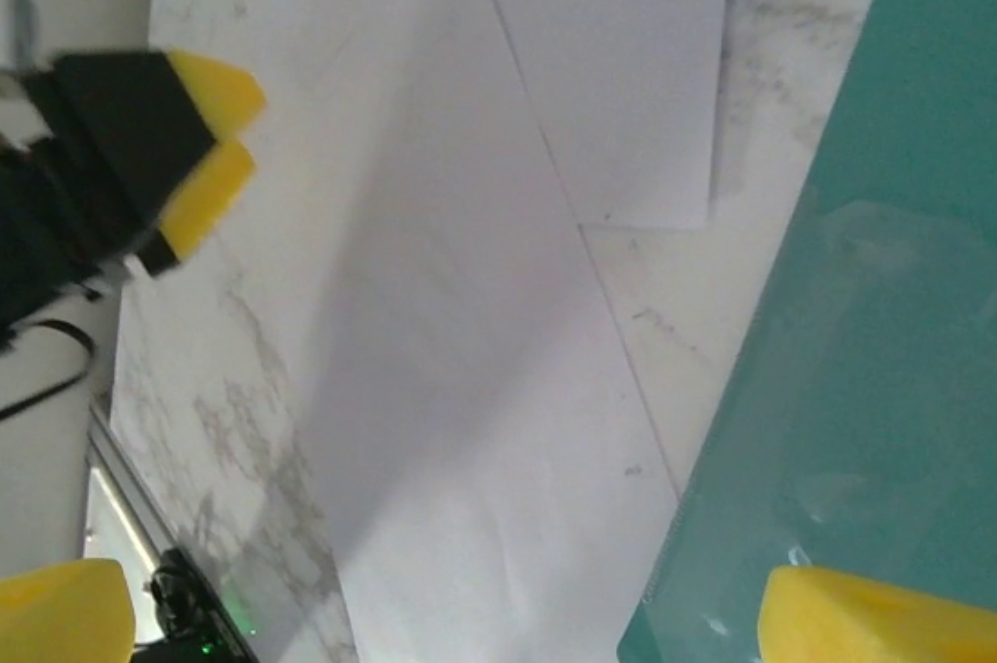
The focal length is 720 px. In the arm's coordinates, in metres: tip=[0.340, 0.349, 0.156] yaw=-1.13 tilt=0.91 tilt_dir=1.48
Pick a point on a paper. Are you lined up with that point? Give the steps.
Paper: at (492, 490)
Spot straight below the gripper: (842, 456)
Offset right in the image ≈ -0.130 m
Offset up in the image ≈ -0.034 m
Image right, in the arm's axes = (cos(yaw), sin(yaw)) = (cos(-1.13), sin(-1.13)) = (0.427, -0.904)
Image up, in the arm's axes = (-sin(yaw), cos(yaw)) = (0.904, 0.427)
Move = offset right * image right + offset up * image up = -0.130 * (0.427, -0.904) + (-0.034) * (0.904, 0.427) = (-0.086, 0.103) m
Target = tip + move = (0.340, 0.349) + (-0.086, 0.103) = (0.254, 0.452) m
Length of the move = sqrt((-0.086)^2 + 0.103^2) = 0.134 m
Lined up (within 0.02 m)? 0.134 >= 0.02, so no
